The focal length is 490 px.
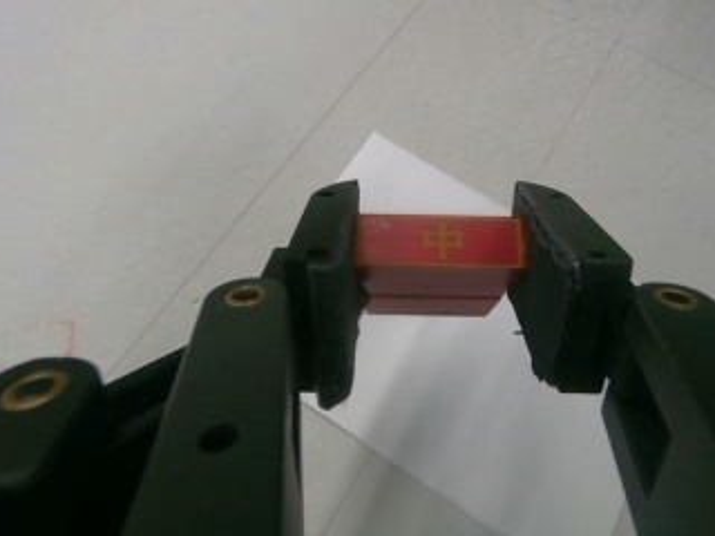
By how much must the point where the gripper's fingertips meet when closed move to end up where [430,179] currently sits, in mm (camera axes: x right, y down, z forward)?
(16, -32, 93)

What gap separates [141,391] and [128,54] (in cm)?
20.7

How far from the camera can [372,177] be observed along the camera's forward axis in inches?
7.93

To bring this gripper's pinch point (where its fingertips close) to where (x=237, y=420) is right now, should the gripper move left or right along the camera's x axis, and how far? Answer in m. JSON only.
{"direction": "left", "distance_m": 0.028}

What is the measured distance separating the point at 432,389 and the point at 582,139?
128 millimetres

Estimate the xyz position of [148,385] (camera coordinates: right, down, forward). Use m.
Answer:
(-0.031, 0.018, 0.076)

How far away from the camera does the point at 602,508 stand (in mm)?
153

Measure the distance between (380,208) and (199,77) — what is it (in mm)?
105

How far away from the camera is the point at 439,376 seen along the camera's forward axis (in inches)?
6.73

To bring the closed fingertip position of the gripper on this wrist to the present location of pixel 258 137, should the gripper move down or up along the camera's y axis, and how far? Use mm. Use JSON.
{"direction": "up", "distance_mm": 51}

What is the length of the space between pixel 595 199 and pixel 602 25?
9.9 cm

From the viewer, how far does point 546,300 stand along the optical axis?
0.08 meters

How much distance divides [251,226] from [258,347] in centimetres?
13.4

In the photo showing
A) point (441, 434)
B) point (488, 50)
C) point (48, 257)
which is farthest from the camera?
point (488, 50)

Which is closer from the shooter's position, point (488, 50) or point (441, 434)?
point (441, 434)

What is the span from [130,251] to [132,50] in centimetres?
10.2

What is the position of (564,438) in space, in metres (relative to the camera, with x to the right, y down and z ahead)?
(0.072, 0.059, 0.161)

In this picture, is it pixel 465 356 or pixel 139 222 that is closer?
pixel 465 356

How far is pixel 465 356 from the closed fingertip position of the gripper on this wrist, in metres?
0.08

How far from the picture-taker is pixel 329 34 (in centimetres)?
23.1

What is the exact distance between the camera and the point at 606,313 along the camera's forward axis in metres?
0.08

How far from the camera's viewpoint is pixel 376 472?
16.1 cm

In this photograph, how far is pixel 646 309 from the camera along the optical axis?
0.07 m

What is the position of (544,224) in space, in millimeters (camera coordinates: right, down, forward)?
(35, -8, 87)

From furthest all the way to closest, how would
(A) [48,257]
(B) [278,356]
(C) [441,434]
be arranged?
(A) [48,257] → (C) [441,434] → (B) [278,356]

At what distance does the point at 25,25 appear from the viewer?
0.24 meters

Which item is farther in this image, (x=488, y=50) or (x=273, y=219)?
(x=488, y=50)
